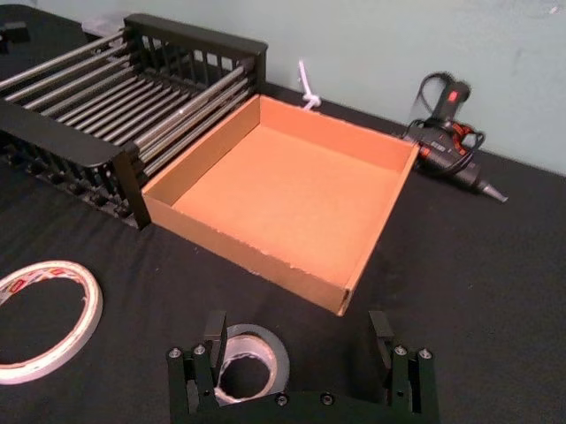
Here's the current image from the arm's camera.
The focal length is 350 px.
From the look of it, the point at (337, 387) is 24 centimeters from the camera.
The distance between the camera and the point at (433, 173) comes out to 38 centimeters.
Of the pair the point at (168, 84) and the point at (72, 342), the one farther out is the point at (168, 84).
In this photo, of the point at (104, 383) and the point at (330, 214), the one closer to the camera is the point at (104, 383).
